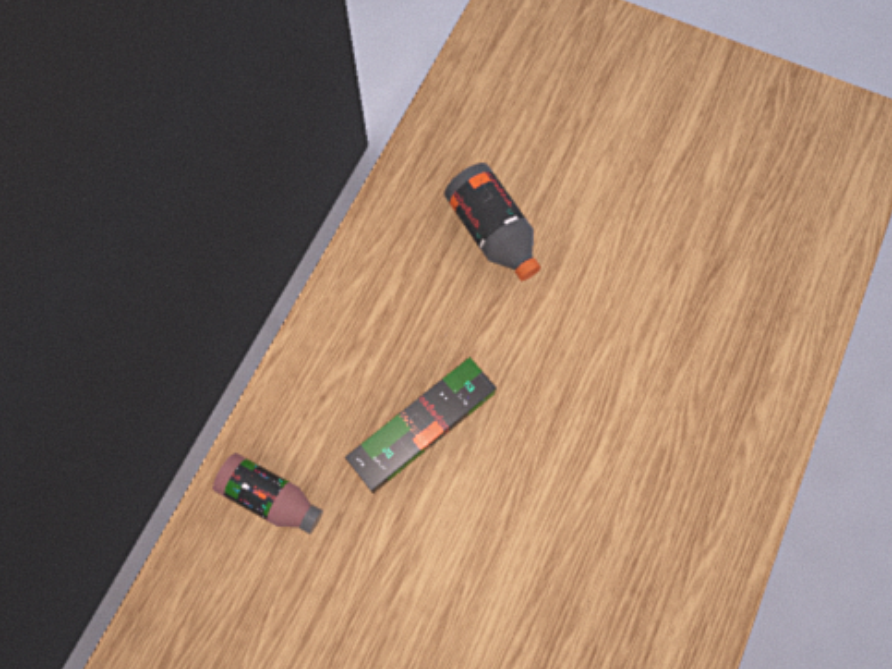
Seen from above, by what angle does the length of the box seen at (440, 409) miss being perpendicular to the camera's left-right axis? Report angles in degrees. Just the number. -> 47
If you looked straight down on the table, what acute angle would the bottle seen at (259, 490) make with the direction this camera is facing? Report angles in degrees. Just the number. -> 67
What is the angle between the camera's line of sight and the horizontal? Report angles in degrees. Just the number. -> 73
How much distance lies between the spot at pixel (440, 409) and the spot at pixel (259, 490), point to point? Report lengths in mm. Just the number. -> 221
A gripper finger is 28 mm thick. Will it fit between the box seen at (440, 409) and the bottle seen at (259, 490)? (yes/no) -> yes
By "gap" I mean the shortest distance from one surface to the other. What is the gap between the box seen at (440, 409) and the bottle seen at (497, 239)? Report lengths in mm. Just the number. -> 116
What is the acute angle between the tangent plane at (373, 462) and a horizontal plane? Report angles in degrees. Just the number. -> 0
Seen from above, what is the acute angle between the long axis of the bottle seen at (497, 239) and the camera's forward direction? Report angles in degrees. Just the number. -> 35
